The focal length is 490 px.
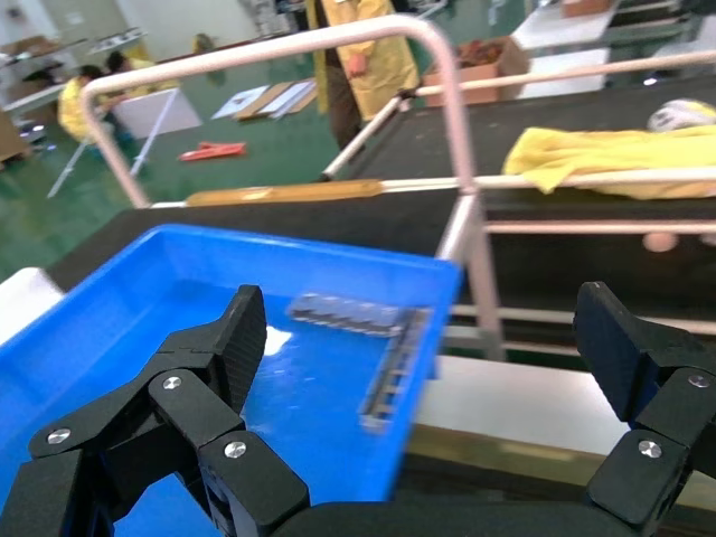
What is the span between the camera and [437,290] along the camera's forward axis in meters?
0.456

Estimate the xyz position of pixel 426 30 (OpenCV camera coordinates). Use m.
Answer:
(0.084, -0.289, 0.589)

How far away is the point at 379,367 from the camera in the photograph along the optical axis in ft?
1.454

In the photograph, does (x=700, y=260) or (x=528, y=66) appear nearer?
(x=700, y=260)

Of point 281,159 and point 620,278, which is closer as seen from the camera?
point 620,278

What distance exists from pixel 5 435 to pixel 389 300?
361 millimetres

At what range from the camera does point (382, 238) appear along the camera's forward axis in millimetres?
644

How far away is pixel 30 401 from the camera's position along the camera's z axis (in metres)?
0.456

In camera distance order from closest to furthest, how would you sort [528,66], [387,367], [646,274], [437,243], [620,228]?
[387,367], [437,243], [620,228], [646,274], [528,66]

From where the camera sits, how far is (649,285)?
125.7 cm

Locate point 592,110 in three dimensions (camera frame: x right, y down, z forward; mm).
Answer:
(676, -456, 1359)

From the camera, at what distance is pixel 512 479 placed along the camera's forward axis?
54.3 centimetres

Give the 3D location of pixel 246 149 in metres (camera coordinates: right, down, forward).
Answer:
(-0.985, -1.063, 4.433)

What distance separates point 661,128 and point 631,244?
40.0 centimetres

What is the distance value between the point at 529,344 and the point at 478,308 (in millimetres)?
611

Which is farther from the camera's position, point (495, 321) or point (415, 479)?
point (495, 321)

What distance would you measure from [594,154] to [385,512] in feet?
3.497

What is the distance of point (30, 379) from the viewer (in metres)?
0.455

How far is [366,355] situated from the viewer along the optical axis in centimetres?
46.6

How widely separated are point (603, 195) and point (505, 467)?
1.969ft

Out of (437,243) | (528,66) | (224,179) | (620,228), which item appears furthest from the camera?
(224,179)

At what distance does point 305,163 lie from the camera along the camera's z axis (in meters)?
3.971

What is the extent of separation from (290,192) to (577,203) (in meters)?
0.544
